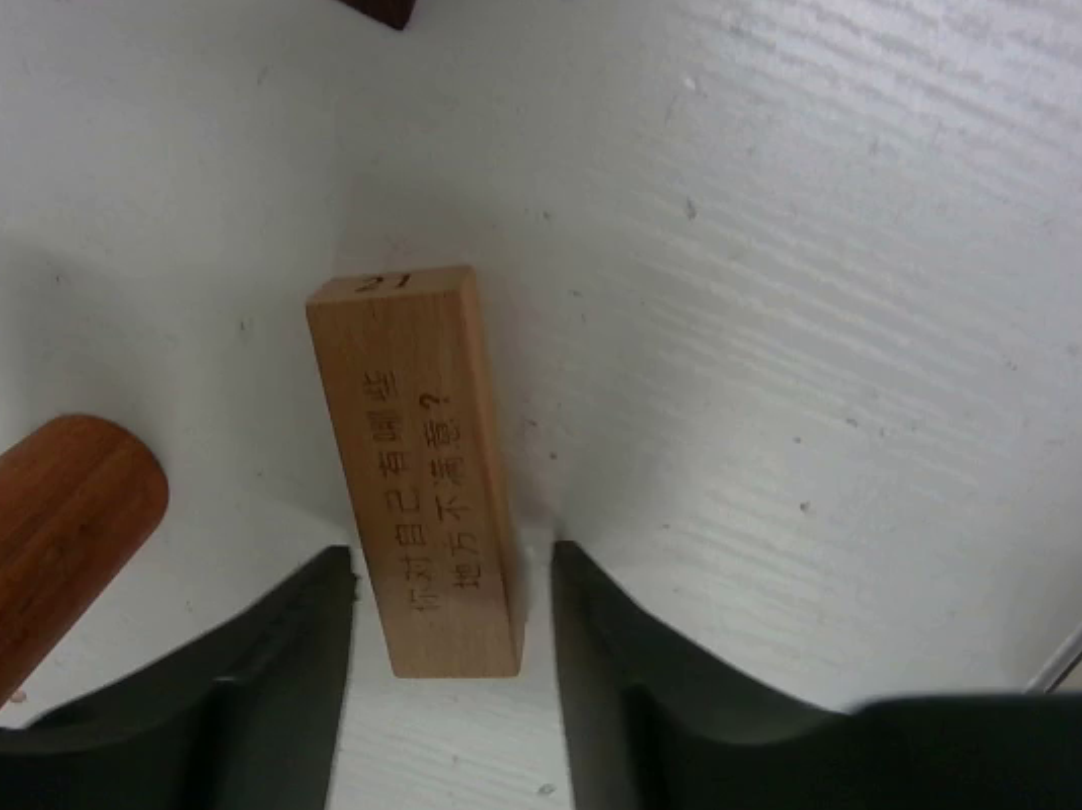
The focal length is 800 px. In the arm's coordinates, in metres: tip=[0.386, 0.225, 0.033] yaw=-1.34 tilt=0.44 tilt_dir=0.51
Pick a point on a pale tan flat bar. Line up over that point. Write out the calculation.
Pale tan flat bar: at (414, 493)
Where the gripper would land: (452, 560)
Offset right in the picture ≈ -0.005 m
Offset up in the picture ≈ 0.019 m
Picture right, in the arm's axes = (cos(yaw), sin(yaw)) = (cos(-1.34), sin(-1.34)) = (0.229, -0.973)
Picture up, in the arm's axes = (-sin(yaw), cos(yaw)) = (0.973, 0.229)
Move = offset right × picture right + offset up × picture up = -0.005 × (0.229, -0.973) + 0.019 × (0.973, 0.229) = (0.017, 0.009) m
New position = tip + move = (0.386, 0.225) + (0.017, 0.009) = (0.403, 0.234) m
Length of the move = √(0.017² + 0.009²) = 0.019 m
Lined up already (within 0.02 m)? 0.019 < 0.02, so yes
